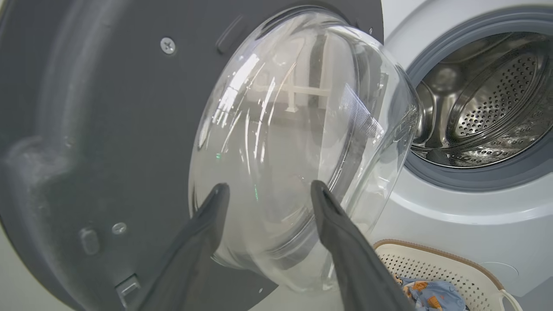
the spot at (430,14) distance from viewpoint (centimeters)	28.3
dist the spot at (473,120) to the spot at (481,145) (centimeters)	7.9
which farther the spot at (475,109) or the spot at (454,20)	spot at (475,109)
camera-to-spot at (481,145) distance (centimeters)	56.7
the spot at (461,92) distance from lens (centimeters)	53.2
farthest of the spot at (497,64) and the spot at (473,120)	spot at (473,120)
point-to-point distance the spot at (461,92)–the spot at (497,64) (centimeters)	9.2
